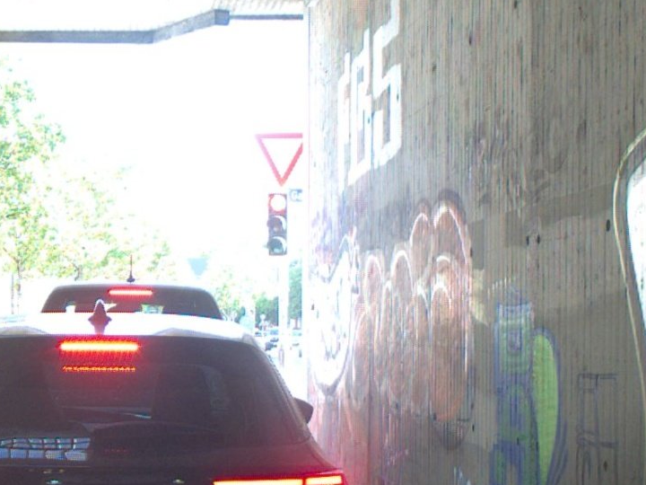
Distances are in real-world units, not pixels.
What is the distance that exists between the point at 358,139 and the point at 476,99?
412 cm

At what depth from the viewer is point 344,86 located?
1371 centimetres

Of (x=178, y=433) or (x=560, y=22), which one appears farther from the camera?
(x=560, y=22)

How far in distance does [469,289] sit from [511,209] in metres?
0.98

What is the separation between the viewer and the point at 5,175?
201ft

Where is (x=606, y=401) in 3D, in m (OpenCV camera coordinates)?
(1.26, 0.67, 6.60)

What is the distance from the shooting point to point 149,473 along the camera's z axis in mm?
4296

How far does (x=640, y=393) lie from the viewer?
6215 mm

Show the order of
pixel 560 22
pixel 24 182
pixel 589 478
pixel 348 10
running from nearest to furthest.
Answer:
pixel 589 478 < pixel 560 22 < pixel 348 10 < pixel 24 182

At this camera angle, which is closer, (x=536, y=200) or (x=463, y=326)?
(x=536, y=200)

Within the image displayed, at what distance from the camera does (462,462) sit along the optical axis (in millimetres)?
9152

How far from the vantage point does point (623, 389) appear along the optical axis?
640cm

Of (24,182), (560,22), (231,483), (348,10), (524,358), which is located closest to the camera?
(231,483)

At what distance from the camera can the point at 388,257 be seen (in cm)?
1159

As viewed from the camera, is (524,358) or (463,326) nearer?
(524,358)

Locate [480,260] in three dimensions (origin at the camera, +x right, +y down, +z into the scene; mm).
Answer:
(920, 106, 8710)

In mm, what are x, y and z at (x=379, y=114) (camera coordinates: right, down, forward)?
(444, -984, 11946)

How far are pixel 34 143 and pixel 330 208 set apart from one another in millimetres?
45051

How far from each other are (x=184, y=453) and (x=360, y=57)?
28.9ft

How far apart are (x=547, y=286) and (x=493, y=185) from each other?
1.20 metres

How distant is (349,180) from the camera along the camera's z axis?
1339 centimetres

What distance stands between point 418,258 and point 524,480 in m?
2.89

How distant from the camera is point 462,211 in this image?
363 inches
